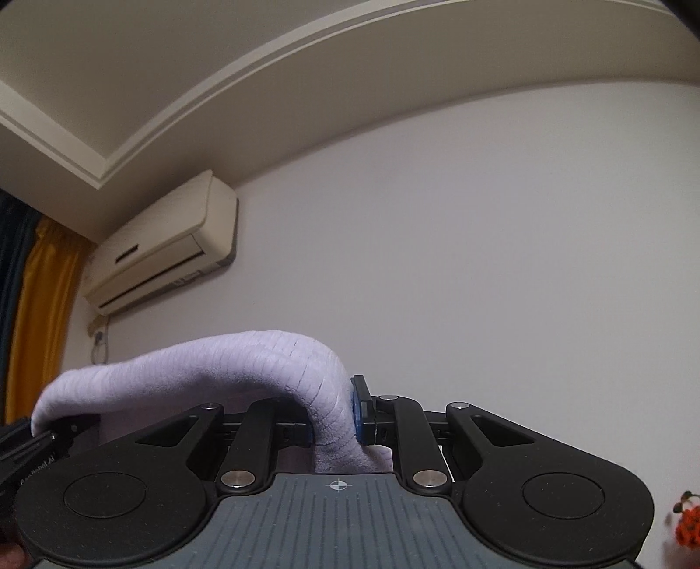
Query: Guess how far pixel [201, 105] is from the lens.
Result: approximately 85.0 cm
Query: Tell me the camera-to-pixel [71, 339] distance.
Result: approximately 128.3 cm
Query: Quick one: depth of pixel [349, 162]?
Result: approximately 95.9 cm
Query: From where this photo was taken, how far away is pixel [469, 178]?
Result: approximately 76.9 cm
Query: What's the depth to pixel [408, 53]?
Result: approximately 73.0 cm
